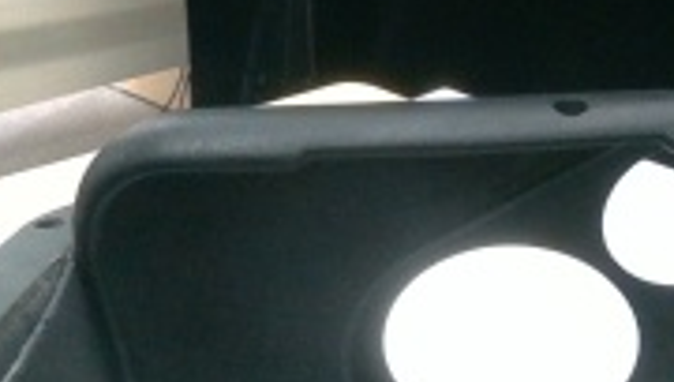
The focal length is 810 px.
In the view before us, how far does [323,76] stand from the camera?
5.484ft

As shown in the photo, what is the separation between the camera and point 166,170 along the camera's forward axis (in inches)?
3.00

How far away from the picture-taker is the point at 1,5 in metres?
1.599

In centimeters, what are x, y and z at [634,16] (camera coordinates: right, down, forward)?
(46.8, -27.4, 124.6)

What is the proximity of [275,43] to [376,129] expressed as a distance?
1.557 meters

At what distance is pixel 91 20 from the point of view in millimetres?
1773

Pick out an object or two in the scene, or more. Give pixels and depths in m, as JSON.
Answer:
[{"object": "black phone case", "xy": [338, 372], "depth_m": 0.083}]

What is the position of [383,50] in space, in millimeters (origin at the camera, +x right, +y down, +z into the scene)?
(98, -288, 1662)

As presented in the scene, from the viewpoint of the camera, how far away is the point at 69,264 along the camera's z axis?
0.083 m

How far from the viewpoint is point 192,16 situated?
1.472 metres

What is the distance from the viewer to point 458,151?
7.4 centimetres

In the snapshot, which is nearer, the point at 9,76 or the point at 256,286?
the point at 256,286

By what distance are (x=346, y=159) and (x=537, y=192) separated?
1.8 centimetres

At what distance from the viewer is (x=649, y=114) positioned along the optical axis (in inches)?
2.83

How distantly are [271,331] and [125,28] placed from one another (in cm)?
186.5

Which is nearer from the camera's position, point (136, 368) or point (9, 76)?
point (136, 368)

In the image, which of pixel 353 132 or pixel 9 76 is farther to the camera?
pixel 9 76

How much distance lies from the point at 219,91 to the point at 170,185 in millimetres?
1536
